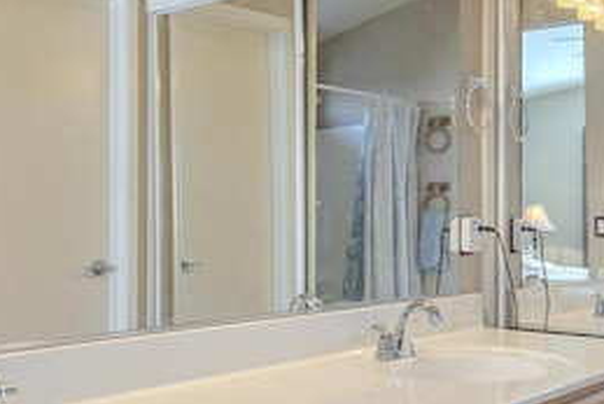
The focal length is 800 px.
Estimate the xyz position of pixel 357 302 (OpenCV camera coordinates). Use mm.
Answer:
(143, 270, 2164)

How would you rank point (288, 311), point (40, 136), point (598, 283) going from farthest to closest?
point (598, 283), point (288, 311), point (40, 136)

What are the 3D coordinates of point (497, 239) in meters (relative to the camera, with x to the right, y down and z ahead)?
(0.63, 0.13, 2.71)

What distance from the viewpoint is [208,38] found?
1.80 meters

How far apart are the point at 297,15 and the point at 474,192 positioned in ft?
3.04

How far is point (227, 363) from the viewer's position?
172 cm

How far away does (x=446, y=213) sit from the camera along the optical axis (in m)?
2.53

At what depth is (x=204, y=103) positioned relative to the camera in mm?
1783

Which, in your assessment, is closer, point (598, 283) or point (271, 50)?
point (271, 50)

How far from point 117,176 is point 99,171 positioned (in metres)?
0.04

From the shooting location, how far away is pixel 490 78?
2.73 m

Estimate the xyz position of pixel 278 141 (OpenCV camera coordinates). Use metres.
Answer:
(-0.06, -0.15, 1.99)

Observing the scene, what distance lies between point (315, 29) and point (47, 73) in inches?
33.2

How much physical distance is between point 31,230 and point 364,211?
106 centimetres

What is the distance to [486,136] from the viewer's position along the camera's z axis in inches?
106

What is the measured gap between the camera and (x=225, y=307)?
1778mm

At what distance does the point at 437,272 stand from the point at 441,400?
38.8 inches

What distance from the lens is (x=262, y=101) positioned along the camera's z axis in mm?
1957

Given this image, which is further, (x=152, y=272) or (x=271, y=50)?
(x=271, y=50)

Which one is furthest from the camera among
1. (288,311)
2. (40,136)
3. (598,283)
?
(598,283)

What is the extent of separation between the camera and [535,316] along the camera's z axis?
105 inches

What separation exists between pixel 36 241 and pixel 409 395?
765 mm

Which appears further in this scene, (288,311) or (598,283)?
(598,283)
